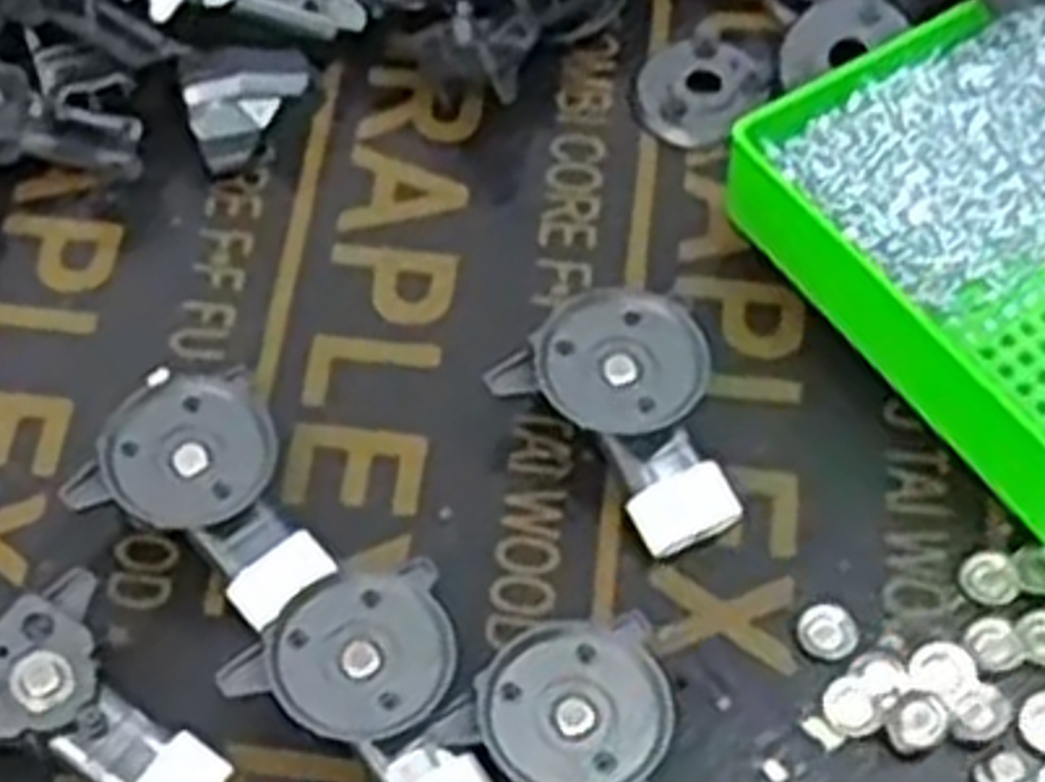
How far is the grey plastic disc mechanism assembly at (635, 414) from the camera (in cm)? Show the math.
Edge pixels: (549, 314), (744, 512)
Actual size ≈ 7.3 cm
Size in pixels = √((744 − 549)² + (512 − 314)²) = 278 px
Focal length ≈ 1700 px
Distance = focal length × actual size ÷ size in pixels = 1700 × 7.3 ÷ 278 = 44.6 cm
